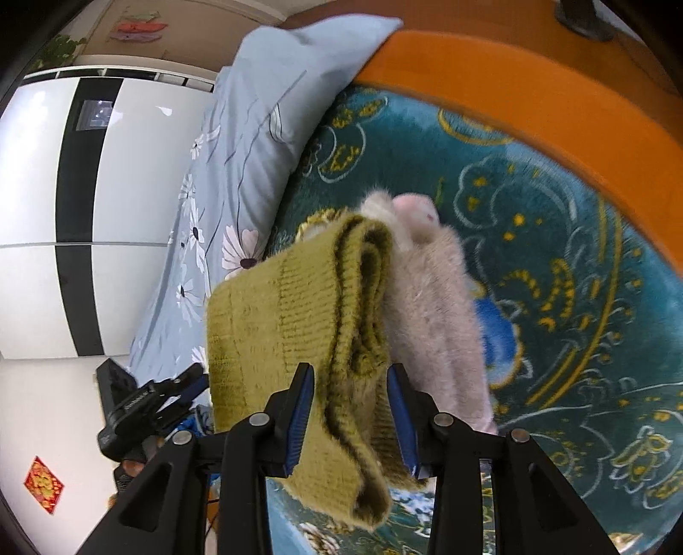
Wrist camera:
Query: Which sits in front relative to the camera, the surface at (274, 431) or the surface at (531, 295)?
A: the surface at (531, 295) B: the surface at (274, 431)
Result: B
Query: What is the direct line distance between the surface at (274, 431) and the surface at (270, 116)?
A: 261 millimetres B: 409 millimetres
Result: B
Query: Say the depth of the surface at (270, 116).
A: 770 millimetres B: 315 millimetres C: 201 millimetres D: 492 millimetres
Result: B
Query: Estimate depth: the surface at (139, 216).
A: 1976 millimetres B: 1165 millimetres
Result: B
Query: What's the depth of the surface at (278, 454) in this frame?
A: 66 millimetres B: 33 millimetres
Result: A
